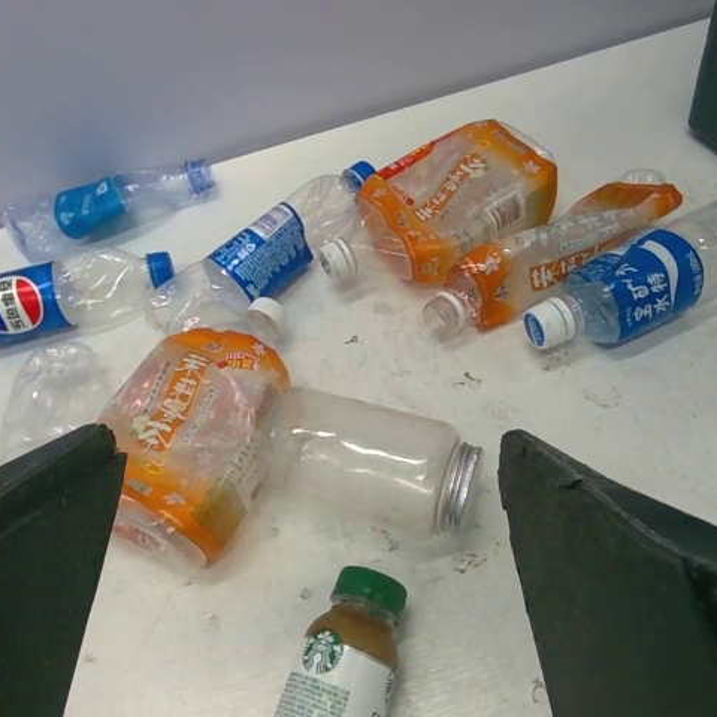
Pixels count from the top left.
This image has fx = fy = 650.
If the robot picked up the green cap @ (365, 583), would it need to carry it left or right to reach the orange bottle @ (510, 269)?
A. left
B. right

B

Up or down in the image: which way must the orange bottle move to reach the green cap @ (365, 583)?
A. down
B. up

A

